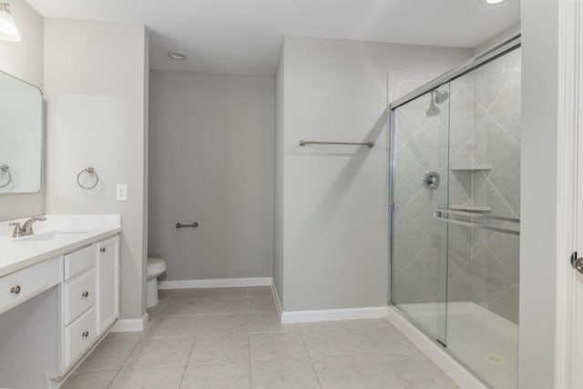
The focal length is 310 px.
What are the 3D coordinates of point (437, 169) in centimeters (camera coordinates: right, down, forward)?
(112, -19, 237)

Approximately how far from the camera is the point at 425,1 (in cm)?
223

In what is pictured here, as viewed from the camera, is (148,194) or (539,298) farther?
(148,194)

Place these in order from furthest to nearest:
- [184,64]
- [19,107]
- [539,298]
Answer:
[184,64]
[19,107]
[539,298]

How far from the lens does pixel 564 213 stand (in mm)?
1028

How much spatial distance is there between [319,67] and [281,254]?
1.70 meters

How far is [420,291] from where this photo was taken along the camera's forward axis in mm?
2531

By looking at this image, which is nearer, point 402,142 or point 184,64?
point 402,142

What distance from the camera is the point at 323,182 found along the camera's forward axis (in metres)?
2.73

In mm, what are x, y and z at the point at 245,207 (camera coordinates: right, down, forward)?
(-552, 153, 3703)

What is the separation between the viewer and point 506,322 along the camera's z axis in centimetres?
230

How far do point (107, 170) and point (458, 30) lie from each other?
3.15 m

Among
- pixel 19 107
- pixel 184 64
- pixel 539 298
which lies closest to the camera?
pixel 539 298

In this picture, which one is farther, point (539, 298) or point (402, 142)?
point (402, 142)

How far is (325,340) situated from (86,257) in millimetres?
1765

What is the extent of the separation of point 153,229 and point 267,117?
1856mm

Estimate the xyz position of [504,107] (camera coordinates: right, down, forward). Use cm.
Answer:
(155, -63, 225)

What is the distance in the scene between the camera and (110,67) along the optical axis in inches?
97.2

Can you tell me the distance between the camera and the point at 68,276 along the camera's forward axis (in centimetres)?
173

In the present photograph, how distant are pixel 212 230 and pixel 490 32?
3.36 metres

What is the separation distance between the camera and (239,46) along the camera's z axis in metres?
2.92

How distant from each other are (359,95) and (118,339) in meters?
2.81

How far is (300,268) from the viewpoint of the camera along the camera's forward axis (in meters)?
2.72
